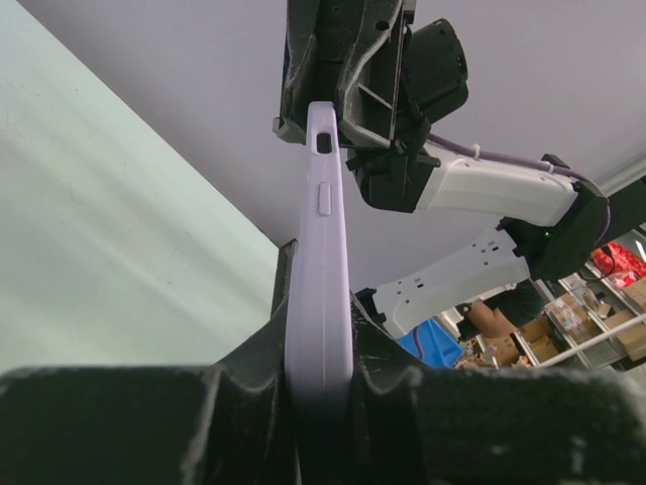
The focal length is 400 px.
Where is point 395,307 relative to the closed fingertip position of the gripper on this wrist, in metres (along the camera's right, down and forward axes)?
(0.092, 0.064, 0.367)

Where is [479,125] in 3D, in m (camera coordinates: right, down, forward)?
(0.278, -0.217, 0.710)

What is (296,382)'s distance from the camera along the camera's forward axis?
7.1 centimetres

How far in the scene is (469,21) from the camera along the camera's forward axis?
61.6 cm

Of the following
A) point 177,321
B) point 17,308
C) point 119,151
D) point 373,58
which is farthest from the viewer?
point 119,151

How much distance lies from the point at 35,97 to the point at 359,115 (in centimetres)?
44.3

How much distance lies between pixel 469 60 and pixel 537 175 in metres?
0.334

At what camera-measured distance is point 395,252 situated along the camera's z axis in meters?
0.866

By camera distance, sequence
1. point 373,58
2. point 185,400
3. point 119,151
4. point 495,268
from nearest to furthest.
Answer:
point 185,400 < point 373,58 < point 495,268 < point 119,151

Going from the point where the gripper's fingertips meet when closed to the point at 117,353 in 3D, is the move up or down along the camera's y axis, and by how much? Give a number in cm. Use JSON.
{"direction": "down", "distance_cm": 7.9}

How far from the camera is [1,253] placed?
1.048ft

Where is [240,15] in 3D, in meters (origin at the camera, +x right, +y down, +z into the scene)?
(-0.136, -0.364, 0.619)

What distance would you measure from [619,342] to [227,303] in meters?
3.906

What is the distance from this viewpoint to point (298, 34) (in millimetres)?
206

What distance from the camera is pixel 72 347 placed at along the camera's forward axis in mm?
322

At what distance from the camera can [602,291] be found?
3556mm

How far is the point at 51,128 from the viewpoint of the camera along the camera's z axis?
1.464 ft

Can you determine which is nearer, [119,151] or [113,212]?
[113,212]

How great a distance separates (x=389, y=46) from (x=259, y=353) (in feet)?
0.701

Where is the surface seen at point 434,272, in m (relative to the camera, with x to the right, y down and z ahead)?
(0.142, 0.035, 0.519)

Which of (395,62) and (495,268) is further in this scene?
(495,268)

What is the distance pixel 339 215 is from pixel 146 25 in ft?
2.247

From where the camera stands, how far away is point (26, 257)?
33.5 cm

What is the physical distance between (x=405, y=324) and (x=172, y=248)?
1.043 feet

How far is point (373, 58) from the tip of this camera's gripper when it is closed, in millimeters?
159

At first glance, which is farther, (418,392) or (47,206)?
(47,206)

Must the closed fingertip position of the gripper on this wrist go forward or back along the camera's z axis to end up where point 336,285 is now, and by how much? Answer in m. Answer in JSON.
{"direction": "back", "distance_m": 0.070}
